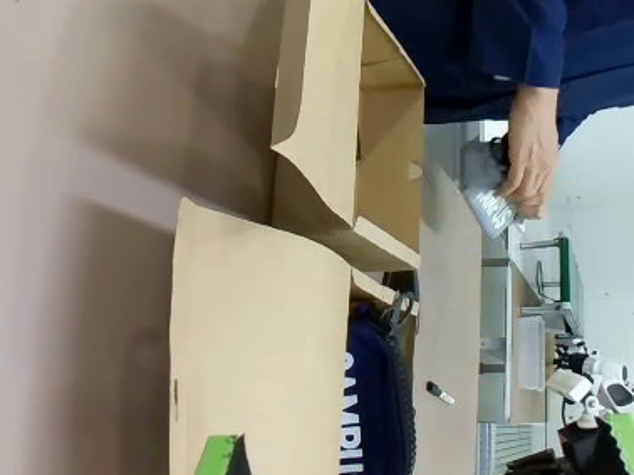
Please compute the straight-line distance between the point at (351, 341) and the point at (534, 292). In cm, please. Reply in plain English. The 3D distance between the point at (351, 341) and the point at (534, 292) comes to 205.7 cm.
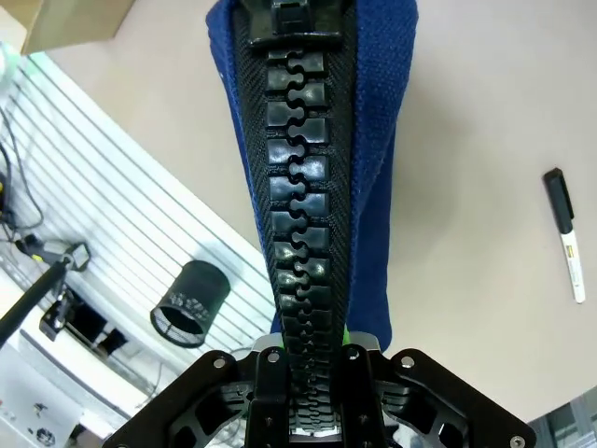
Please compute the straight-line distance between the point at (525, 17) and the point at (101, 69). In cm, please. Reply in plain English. The 3D distance between the point at (525, 17) and the point at (101, 69) comes to 29.7 cm.
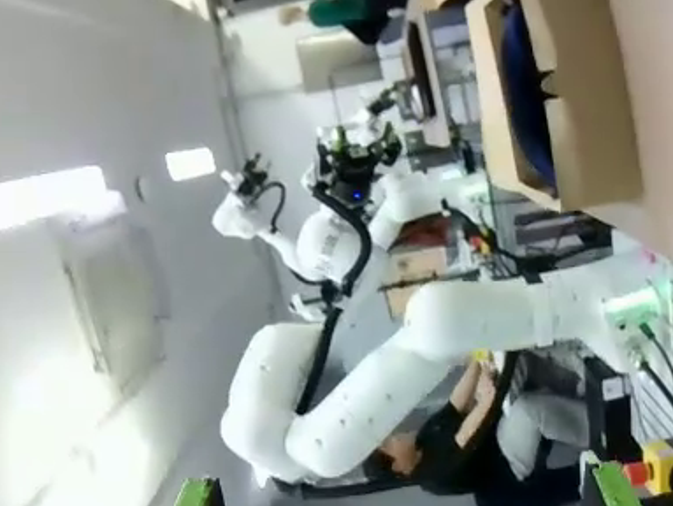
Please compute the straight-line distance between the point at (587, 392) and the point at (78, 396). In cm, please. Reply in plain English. The 3D distance between the point at (587, 392) and the point at (78, 396) comes to 232.7 cm.
